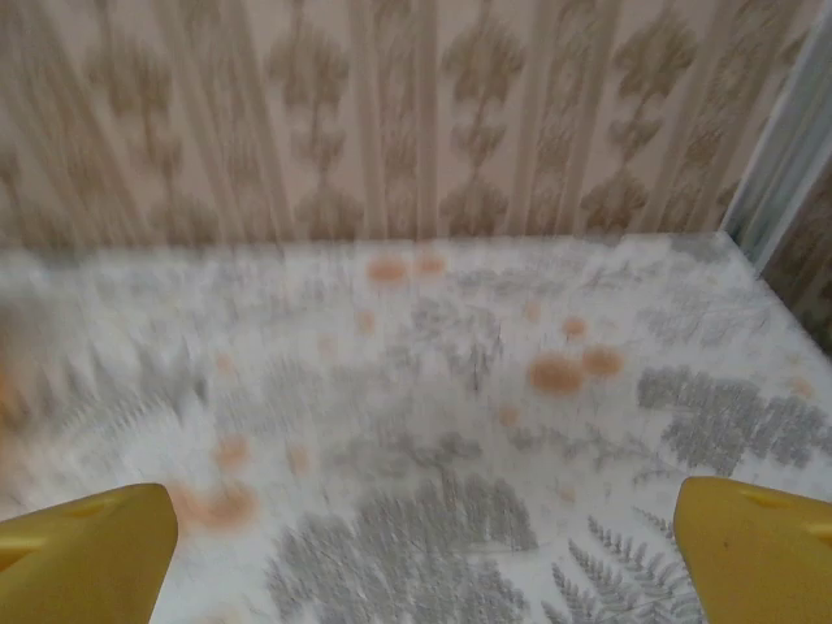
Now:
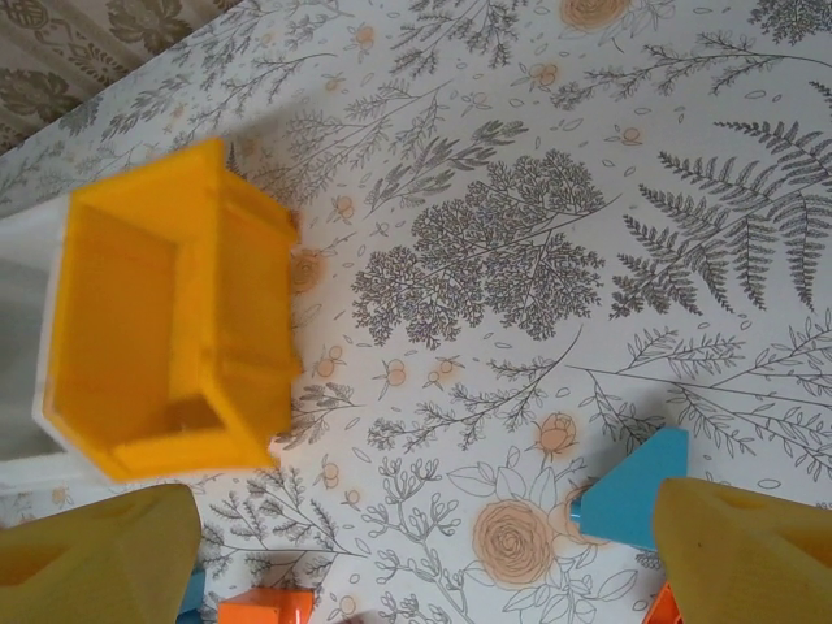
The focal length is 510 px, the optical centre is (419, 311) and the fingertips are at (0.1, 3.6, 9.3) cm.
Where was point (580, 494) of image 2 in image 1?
out of view
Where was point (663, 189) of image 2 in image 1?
[587, 549]
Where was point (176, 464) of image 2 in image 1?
out of view
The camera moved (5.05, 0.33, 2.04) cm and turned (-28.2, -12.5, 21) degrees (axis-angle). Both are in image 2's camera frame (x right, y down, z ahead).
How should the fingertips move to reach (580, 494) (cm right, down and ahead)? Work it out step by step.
Match in image 1: out of view, so can't triangulate
Depth by eye ≈ 23.8 cm
Right of the camera = (x - centre x) * depth / focal length = (580 - 419) * 23.8 / 510 = 7.5 cm
Down from the camera = (y - centre y) * depth / focal length = (494 - 311) * 23.8 / 510 = 8.5 cm
Offset = (right, down, depth) - fingertips = (7.5, 8.5, 23.8) - (0.1, 3.6, 9.3) = (7.4, 4.9, 14.5) cm
Is that point where the fingertips would close? no
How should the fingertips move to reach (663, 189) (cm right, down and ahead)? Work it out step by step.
Match in image 1: (587, 549)
Lens distortion: small
With the camera's turn undone = (587, 549) rotated by (28.2, 12.5, -21) degrees = (738, 199)
Parallax in x = 738 - 663 = 75 px
Pixels from centre = 738 - 419 = 319 px
Depth = (focal length * move right - pixels from centre * move ahead) / parallax = (510 * 5.05 - 319 * 2.04) / 75 = (2575.5 - 650.76) / 75 = 1924.74 / 75 = 25.7 cm
Right of the camera = (x - centre x) * depth / focal length = (663 - 419) * 25.7 / 510 = 12.3 cm
Down from the camera = (y - centre y) * depth / focal length = (189 - 311) * 25.7 / 510 = -6.1 cm
Offset = (right, down, depth) - fingertips = (12.3, -6.1, 25.7) - (0.1, 3.6, 9.3) = (12.2, -9.7, 16.4) cm
Is that point where the fingertips would close? no
